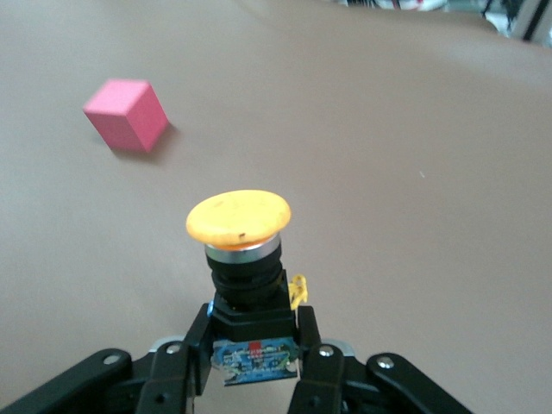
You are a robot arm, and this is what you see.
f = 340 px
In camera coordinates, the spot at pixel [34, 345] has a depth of 28.4 centimetres.
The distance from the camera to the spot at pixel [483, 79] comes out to 40.4 centimetres.
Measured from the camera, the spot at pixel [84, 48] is 59.7 centimetres away.
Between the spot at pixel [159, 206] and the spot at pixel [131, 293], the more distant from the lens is the spot at pixel [159, 206].
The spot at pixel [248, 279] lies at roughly 12.6 centimetres from the camera.
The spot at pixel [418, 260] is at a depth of 28.3 centimetres.
